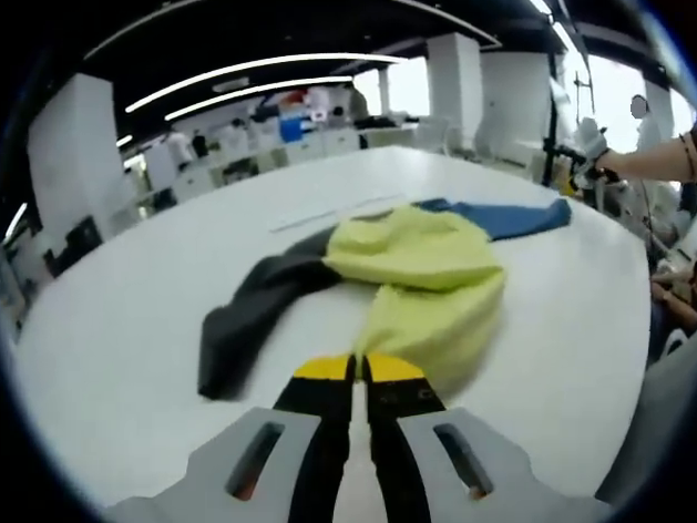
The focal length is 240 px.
Operator: ok so the blue sleeve near 501,215 and the dark grey sleeve near 252,309, which one is further away from the camera in this shot
Robot: blue sleeve
Operator: How far does the point at 320,328 lie from the point of view of this shot? Report lengths in cm. Leave out the unit.
Robot: 22.8
Operator: Depth estimate for the point at 273,185, please. Report lengths in cm. Leave out the unit.
Robot: 69.5
Operator: Taking depth into account, what's the distance between the blue sleeve near 501,215 and the dark grey sleeve near 252,309? Report lengths in cm. Leave out the unit.
Robot: 43.7
Operator: What's the depth of the point at 246,368 in this frame? Report lengths in cm. Leave out the unit.
Robot: 19.2
